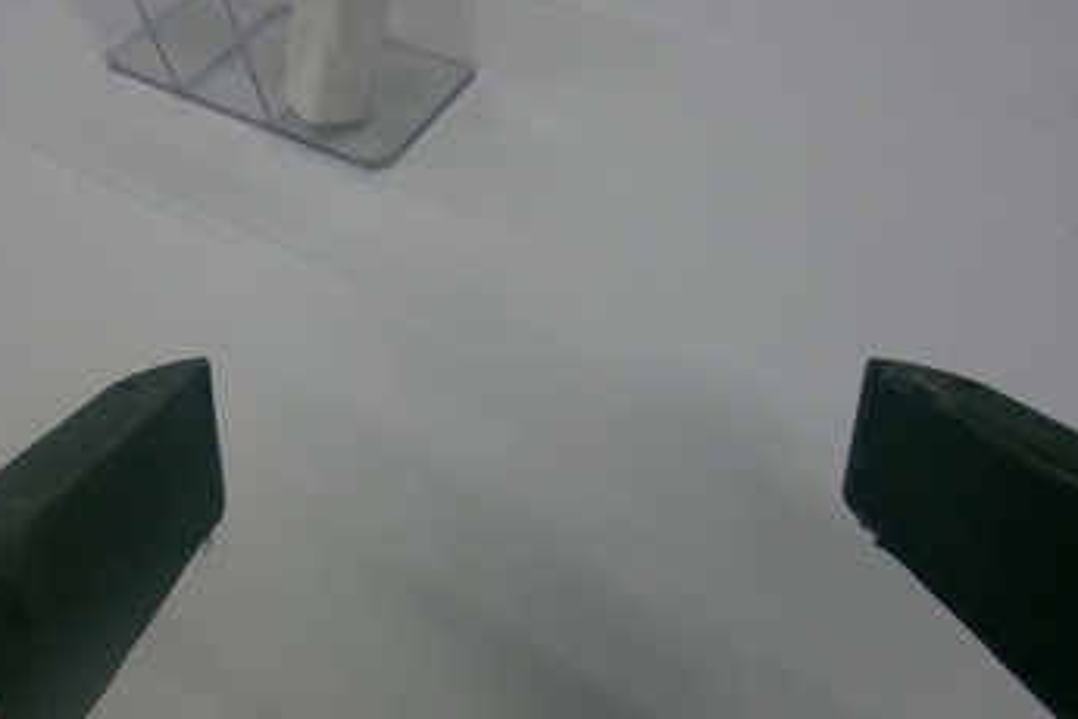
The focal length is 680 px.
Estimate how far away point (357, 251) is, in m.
0.19
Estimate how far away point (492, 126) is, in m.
0.21
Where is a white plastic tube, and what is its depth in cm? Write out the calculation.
Location: (329, 23)
Edges: (288, 40), (378, 49)
Size in pixels = sqrt((378 - 288)**2 + (49 - 40)**2) = 90 px
Actual size ~ 2.4 cm
Depth = focal length * actual size / size in pixels = 680 * 2.4 / 90 = 18.1 cm
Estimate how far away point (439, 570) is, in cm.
13.7
